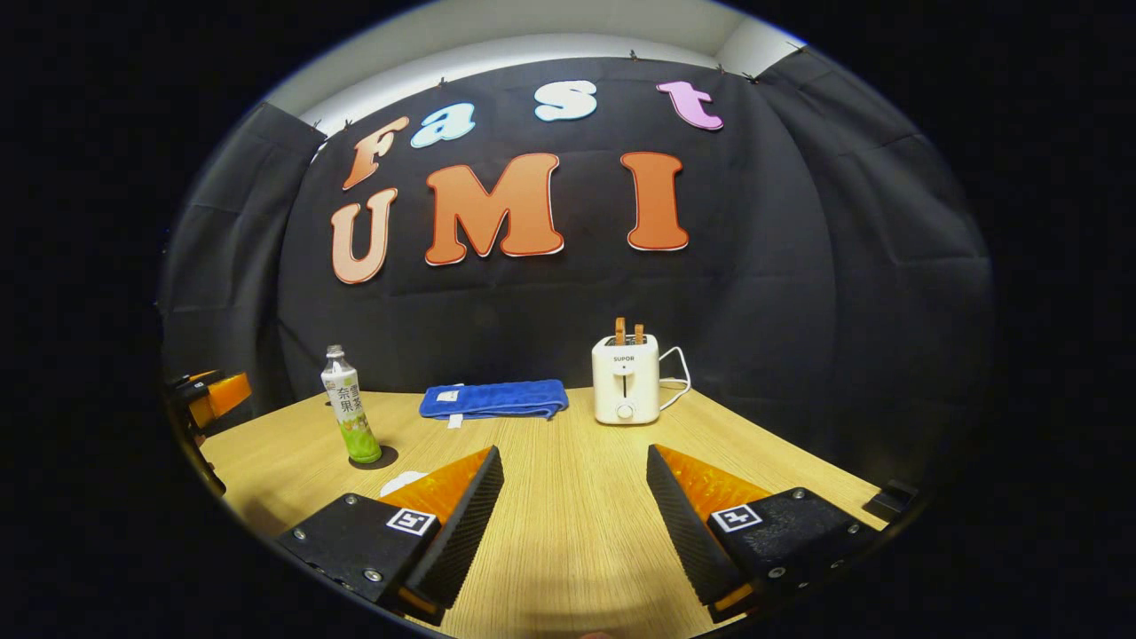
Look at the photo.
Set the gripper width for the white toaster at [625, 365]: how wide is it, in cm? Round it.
12 cm

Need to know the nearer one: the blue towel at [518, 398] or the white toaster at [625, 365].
The white toaster

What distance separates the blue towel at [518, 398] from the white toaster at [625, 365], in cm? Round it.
29 cm

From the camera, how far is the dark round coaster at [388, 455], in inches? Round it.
14 in

